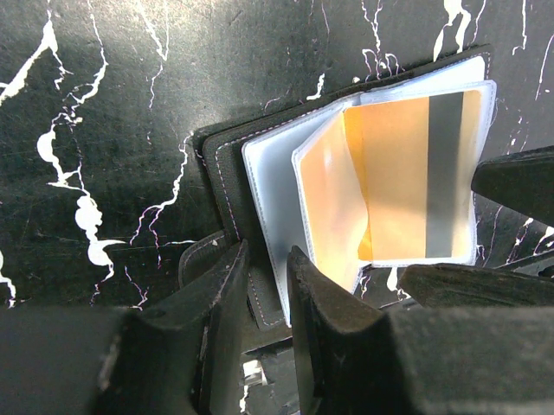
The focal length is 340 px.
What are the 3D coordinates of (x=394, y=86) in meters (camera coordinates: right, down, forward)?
(0.054, -0.054, 0.148)

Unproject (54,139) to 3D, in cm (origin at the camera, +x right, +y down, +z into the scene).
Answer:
(-6.9, -2.2, 10.7)

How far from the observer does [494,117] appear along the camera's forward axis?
0.646ft

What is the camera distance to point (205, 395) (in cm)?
6.8

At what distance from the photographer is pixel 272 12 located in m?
0.121

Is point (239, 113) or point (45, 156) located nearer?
point (45, 156)

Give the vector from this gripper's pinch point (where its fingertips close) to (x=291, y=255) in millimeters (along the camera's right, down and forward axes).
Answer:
(10, -1, -19)

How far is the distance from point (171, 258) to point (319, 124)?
0.273 ft

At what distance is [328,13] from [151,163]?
0.089m

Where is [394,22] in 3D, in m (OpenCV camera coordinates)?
(0.053, -0.080, 0.144)

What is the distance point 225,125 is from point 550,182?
128 mm

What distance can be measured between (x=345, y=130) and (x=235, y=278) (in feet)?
0.275

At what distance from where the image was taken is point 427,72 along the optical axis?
0.506 feet

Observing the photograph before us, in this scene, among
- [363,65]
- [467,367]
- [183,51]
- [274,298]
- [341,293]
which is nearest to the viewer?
[467,367]

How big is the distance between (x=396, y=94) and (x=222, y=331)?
122 mm

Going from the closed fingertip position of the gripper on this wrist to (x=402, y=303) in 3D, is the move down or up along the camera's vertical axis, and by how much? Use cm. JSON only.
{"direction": "down", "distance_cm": 4.4}

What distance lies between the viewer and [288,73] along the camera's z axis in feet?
0.434

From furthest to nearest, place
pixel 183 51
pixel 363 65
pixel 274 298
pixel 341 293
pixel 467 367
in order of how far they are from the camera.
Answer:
1. pixel 274 298
2. pixel 363 65
3. pixel 183 51
4. pixel 341 293
5. pixel 467 367

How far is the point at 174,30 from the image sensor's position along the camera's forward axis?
0.110 m

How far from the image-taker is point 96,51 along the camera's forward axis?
0.338 ft

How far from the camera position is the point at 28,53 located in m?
0.096

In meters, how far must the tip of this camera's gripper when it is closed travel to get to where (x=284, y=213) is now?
0.020

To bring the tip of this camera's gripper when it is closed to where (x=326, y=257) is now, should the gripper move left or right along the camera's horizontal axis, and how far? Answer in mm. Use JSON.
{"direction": "right", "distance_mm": 29}

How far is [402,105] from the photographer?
0.143m

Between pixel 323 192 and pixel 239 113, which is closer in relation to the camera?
pixel 239 113

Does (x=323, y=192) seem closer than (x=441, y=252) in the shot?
Yes
